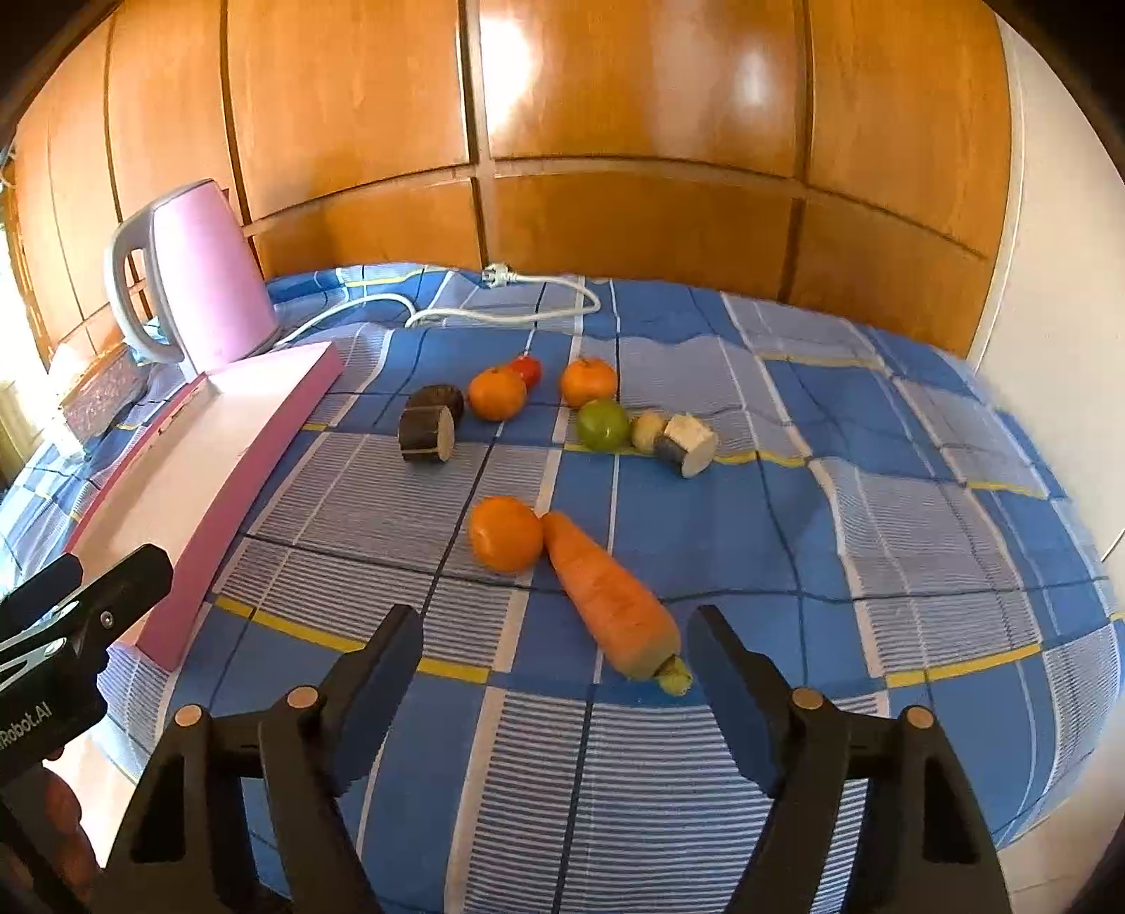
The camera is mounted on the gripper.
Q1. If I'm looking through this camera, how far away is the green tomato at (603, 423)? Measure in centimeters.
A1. roughly 25.3 cm

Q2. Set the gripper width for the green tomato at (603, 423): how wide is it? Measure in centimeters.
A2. roughly 3.1 cm

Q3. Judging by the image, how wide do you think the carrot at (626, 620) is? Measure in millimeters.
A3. roughly 27 mm

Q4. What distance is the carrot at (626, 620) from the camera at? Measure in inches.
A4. roughly 6.0 in

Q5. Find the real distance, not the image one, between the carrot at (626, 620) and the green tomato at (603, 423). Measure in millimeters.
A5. roughly 132 mm

